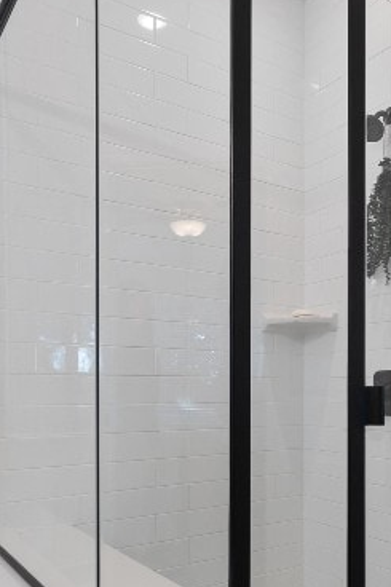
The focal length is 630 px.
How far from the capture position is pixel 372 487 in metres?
1.44

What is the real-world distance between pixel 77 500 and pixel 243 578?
1.17 feet

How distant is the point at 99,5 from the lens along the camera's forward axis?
1195mm

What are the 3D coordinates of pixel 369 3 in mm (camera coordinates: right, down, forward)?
(427, -694, 1578)

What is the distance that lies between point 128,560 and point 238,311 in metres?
0.51

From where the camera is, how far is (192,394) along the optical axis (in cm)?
124

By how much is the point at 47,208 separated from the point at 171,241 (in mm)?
350

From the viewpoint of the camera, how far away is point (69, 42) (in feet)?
4.57

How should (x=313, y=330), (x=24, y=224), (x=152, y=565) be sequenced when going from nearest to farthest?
1. (x=152, y=565)
2. (x=313, y=330)
3. (x=24, y=224)

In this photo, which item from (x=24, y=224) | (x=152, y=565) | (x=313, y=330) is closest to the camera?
(x=152, y=565)

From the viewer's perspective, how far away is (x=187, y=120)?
54.0 inches

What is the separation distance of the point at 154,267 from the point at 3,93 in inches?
33.7

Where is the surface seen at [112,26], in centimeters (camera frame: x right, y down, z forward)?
(-14, -48, 124)

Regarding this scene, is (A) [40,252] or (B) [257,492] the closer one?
(B) [257,492]

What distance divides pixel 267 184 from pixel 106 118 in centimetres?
35

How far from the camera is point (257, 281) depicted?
1294 mm

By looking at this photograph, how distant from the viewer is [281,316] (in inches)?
53.1

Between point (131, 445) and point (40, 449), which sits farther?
point (40, 449)

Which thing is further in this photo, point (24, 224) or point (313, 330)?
point (24, 224)

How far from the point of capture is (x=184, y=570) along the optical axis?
1.18 m

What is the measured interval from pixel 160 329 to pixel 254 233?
0.90 ft

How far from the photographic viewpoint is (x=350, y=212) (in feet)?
4.89

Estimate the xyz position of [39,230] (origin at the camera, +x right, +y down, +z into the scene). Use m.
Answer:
(-0.36, -0.14, 1.57)
